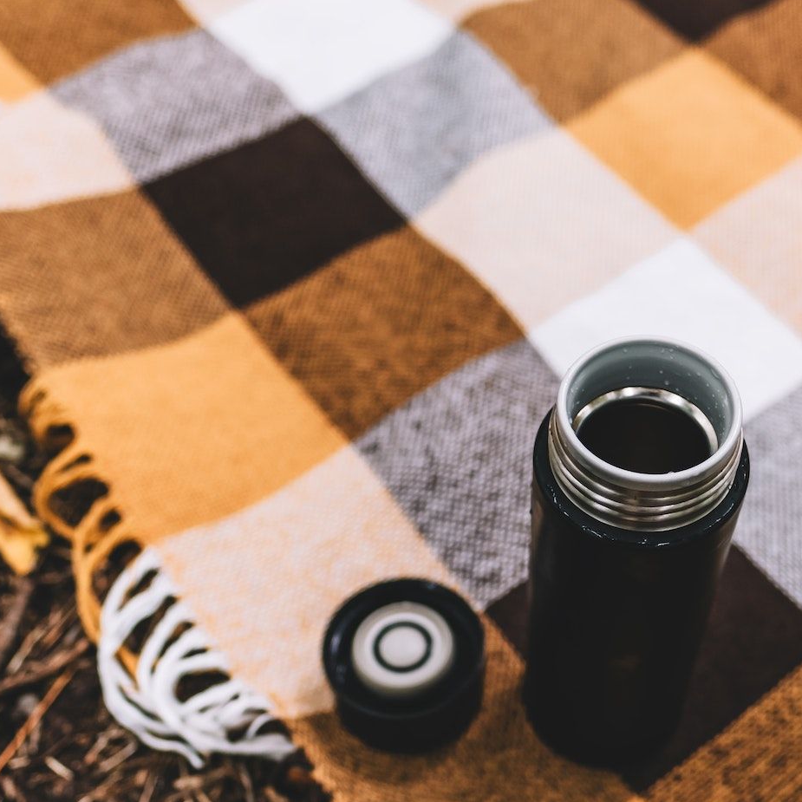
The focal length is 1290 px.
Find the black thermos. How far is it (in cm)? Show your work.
Location: (627, 543)
Edges: (592, 765), (658, 338)
Span in pixels = sqrt((658 - 592)^2 + (765 - 338)^2) = 432 px
Real span: about 13.0 cm
Depth = focal length * real span / span in pixels = 1290 * 13.0 / 432 = 38.8 cm
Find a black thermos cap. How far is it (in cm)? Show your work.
Location: (405, 664)
Edges: (398, 579), (412, 751)
Span in pixels = sqrt((412 - 398)^2 + (751 - 579)^2) = 173 px
Real span: about 6.2 cm
Depth = focal length * real span / span in pixels = 1290 * 6.2 / 173 = 46.2 cm
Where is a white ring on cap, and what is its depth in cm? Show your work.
Location: (401, 648)
Edges: (355, 671), (450, 628)
Span in pixels = sqrt((450 - 355)^2 + (671 - 628)^2) = 104 px
Real span: about 3.7 cm
Depth = focal length * real span / span in pixels = 1290 * 3.7 / 104 = 45.9 cm
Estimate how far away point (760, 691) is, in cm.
50.2
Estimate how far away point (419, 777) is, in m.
0.479
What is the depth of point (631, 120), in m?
0.653
